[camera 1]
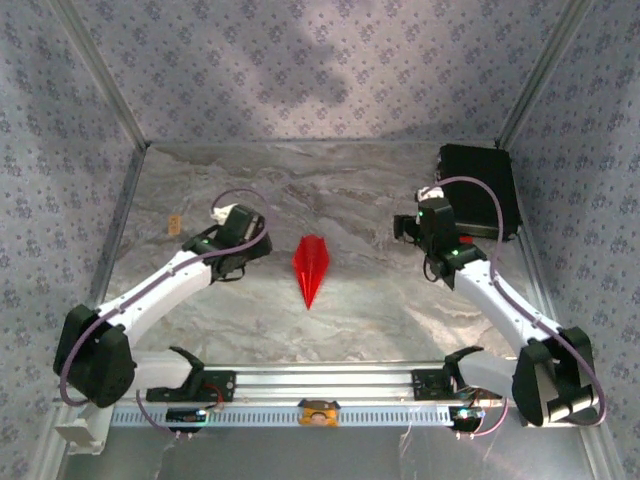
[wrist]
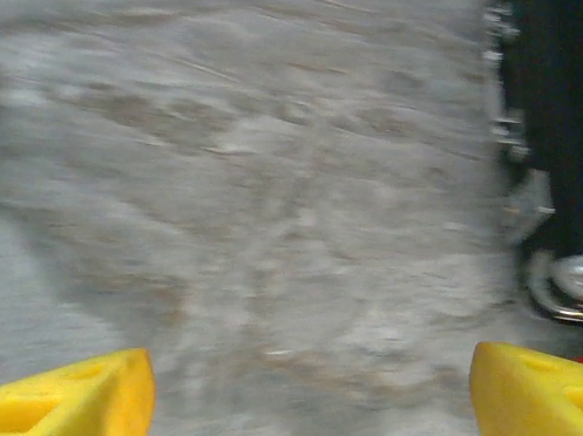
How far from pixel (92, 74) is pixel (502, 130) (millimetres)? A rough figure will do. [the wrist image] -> Around 292 mm, point to point.
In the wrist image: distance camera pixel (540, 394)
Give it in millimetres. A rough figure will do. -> About 69 mm.
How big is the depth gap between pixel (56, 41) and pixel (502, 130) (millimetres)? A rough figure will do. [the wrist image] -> Just about 85 mm.
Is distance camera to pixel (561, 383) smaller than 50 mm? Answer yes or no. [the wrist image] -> No
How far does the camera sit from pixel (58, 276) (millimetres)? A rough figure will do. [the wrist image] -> That's 275 mm.
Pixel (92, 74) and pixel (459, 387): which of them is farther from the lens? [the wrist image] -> The more distant is pixel (92, 74).
